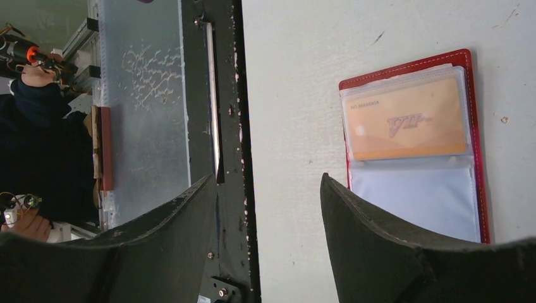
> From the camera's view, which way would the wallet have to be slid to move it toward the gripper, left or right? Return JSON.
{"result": "left"}
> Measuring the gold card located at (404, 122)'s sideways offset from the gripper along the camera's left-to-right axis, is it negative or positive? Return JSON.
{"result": "positive"}
